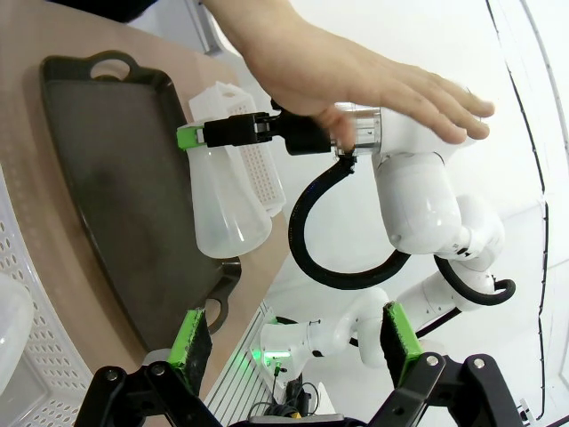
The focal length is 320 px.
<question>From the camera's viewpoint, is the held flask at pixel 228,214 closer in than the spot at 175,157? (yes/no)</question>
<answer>yes</answer>
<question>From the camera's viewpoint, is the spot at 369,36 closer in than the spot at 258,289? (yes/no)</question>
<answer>no</answer>
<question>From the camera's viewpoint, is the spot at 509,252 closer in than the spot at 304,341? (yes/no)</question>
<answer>no</answer>
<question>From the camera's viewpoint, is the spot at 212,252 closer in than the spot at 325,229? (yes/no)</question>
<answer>yes</answer>
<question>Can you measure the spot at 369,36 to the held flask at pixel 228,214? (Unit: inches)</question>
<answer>About 52.9 inches, straight-line.</answer>
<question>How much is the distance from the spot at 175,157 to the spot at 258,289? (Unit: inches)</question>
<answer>approx 13.5 inches</answer>
